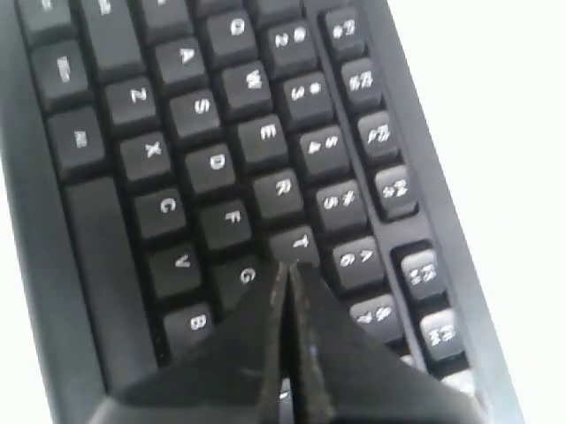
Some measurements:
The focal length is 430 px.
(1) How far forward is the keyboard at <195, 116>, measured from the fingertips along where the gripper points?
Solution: 4.4 centimetres
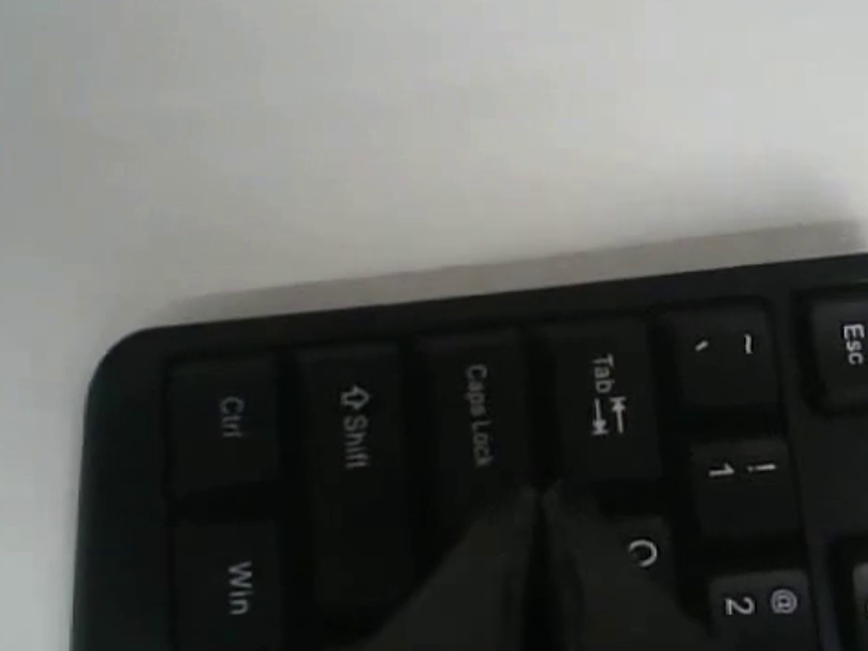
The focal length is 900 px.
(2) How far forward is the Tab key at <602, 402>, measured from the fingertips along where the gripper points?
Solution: 2.2 centimetres
